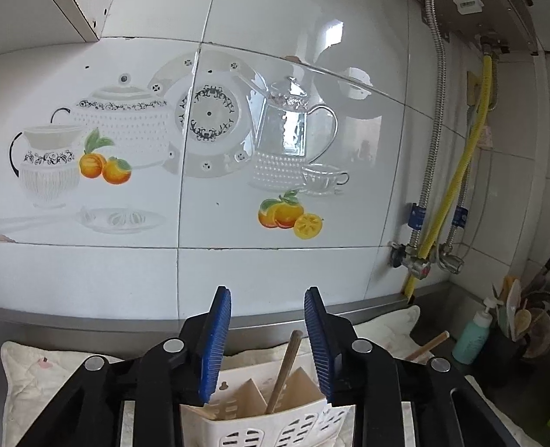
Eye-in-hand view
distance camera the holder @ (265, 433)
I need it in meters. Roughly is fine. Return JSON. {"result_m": 0.20}
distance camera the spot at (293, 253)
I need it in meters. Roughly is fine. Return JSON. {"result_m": 0.39}
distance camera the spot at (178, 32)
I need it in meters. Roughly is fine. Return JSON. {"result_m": 0.24}
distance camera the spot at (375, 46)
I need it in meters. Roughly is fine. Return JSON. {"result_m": 0.34}
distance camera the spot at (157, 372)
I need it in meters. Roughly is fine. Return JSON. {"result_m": 0.06}
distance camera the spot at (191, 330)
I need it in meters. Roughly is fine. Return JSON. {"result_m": 0.09}
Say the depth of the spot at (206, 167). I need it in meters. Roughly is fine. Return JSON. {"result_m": 0.30}
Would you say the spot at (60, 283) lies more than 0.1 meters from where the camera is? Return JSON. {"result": true}
